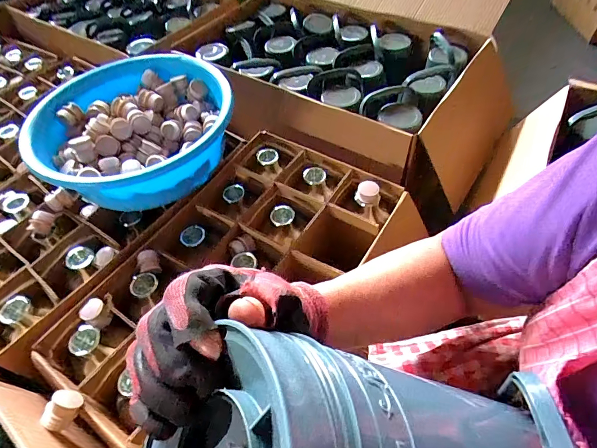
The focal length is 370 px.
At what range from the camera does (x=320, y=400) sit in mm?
151

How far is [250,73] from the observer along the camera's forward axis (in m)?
0.819

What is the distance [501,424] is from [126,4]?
1393 millimetres

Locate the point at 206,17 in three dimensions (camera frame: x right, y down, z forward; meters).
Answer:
(-0.291, -0.649, 1.175)

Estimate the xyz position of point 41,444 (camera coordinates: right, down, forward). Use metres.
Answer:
(-0.312, 0.268, 0.450)

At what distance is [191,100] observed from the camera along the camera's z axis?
0.778 m

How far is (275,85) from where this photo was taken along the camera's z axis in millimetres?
794

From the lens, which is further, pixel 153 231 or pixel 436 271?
pixel 153 231

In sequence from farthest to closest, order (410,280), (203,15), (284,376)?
(203,15) → (410,280) → (284,376)

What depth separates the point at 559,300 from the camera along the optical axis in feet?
0.867

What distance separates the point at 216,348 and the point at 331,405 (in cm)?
6.5

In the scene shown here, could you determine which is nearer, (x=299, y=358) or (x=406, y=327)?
(x=299, y=358)

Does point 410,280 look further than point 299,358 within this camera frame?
Yes

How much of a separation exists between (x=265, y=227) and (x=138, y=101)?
1.231ft

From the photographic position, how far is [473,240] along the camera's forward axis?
31.6cm

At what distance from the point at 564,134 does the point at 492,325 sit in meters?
0.461

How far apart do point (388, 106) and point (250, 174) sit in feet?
1.015

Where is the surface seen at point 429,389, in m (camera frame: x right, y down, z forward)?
(0.088, 0.112, 0.250)

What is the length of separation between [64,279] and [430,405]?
682 mm

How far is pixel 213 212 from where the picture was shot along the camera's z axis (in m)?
0.701

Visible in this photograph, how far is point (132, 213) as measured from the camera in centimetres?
70.2

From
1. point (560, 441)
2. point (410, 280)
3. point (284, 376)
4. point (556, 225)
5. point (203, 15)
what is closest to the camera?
point (284, 376)

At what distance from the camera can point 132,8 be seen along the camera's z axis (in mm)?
1163
